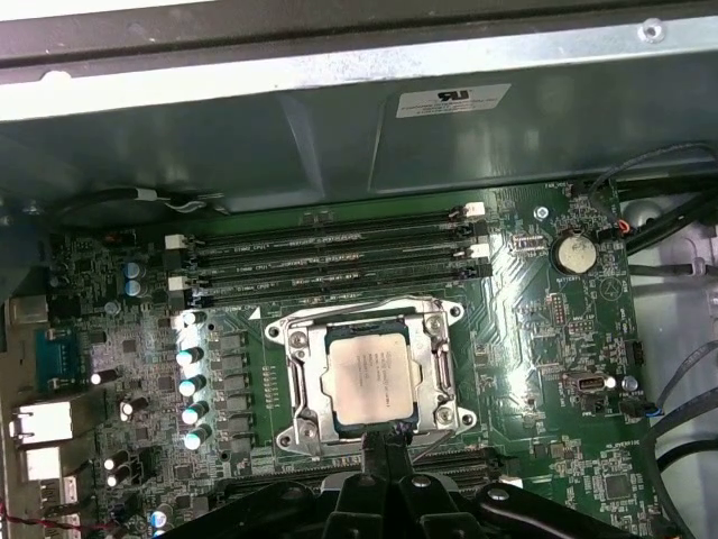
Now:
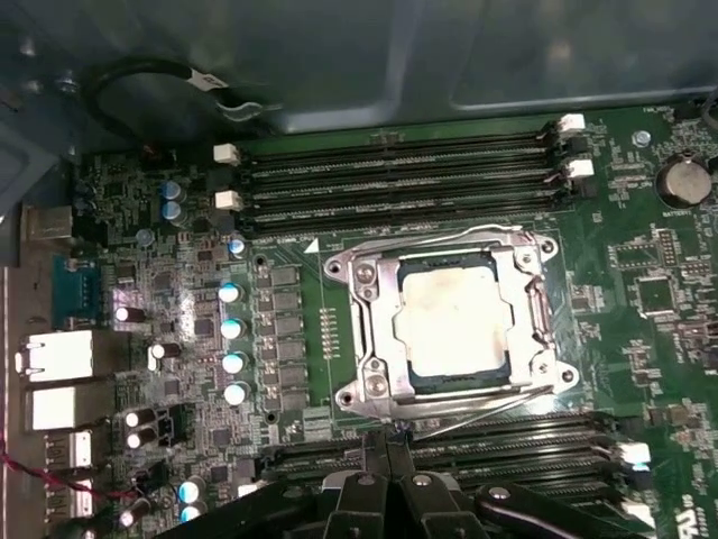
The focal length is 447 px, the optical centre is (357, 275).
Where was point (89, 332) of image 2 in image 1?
[68, 403]
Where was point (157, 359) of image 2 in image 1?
[127, 414]
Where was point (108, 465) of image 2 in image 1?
[93, 496]
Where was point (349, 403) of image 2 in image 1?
[287, 444]
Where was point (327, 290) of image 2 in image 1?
[268, 351]
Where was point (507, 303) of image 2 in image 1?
[417, 363]
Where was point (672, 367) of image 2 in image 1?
[555, 410]
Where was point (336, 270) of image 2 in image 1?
[275, 334]
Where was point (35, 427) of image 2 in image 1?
[29, 478]
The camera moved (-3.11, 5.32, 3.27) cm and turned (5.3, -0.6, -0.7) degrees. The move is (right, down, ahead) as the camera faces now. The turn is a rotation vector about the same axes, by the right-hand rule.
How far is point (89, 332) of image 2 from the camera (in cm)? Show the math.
Same point in image 1: (68, 403)
Lens distortion: small
Corrected for the turn = (68, 403) rotated by (-5.3, 0.6, 0.7) degrees = (64, 444)
Parallax in y = 444 - 332 = 112 px
Pixels from centre = 444 - 275 = 169 px
Depth = (focal length * move down - pixels from centre * move ahead) / parallax = (447 * 5.32 - 169 * 3.27) / 112 = (2378.04 - 552.63) / 112 = 1825.41 / 112 = 16.3 cm
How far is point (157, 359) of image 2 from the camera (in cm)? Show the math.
Same point in image 1: (127, 414)
Lens distortion: small
Corrected for the turn = (127, 414) rotated by (-5.3, 0.6, 0.7) degrees = (123, 457)
Parallax in y = 457 - 359 = 98 px
Pixels from centre = 457 - 275 = 182 px
Depth = (focal length * move down - pixels from centre * move ahead) / parallax = (447 * 5.32 - 182 * 3.27) / 98 = (2378.04 - 595.14) / 98 = 1782.9 / 98 = 18.2 cm
